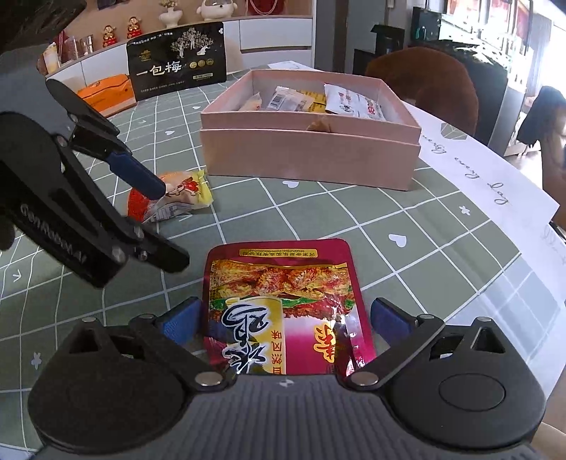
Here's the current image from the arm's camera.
Check the photo: how much farther is the brown chair at (425, 81) than the red snack pouch at (283, 304) (inches)? Reply in plain English.
Answer: Along the optical axis, the brown chair at (425, 81) is offset behind the red snack pouch at (283, 304) by 24.0 in.
Find the real distance, not the image one, between the white paper strip at (495, 177) and the black gift box at (177, 67). [inches] Reply in plain English.
Answer: The distance separating the white paper strip at (495, 177) and the black gift box at (177, 67) is roughly 25.6 in.
Give the 3D distance separating the pink box at (308, 159) and the brown chair at (425, 81). [inches] Reply in plain English.
Answer: The distance from the pink box at (308, 159) to the brown chair at (425, 81) is 33.8 in.
Is the white paper strip at (495, 177) in excess of 30 in from the lens?
Answer: no
I'd like the distance from the camera to the pink box at (308, 159). [inches] Reply in plain English.
Answer: The distance from the camera to the pink box at (308, 159) comes out to 8.9 in.
Tell me the distance between the camera and the orange box at (106, 94). [inches] Reply in plain English.
Answer: Measured from the camera, the orange box at (106, 94) is 15.7 in away.
